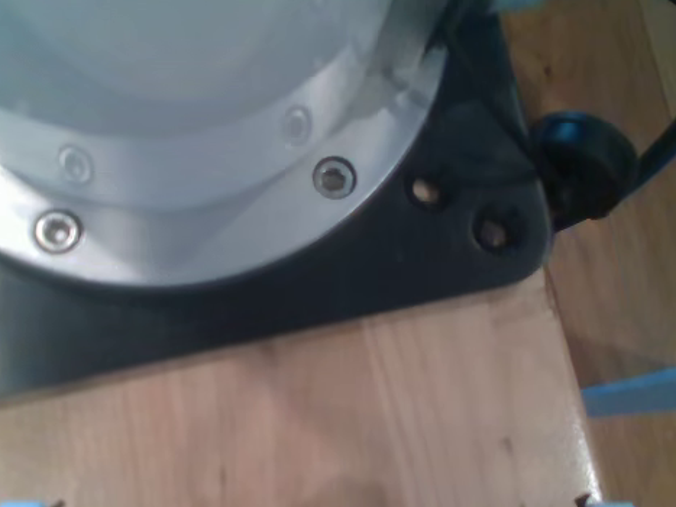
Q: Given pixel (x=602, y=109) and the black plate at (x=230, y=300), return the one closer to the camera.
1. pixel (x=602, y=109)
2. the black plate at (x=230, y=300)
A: 2
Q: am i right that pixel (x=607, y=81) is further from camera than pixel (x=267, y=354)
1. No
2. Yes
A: 2
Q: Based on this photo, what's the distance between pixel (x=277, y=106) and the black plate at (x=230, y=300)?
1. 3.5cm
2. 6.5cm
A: 2
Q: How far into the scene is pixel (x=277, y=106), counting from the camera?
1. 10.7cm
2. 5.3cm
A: 1
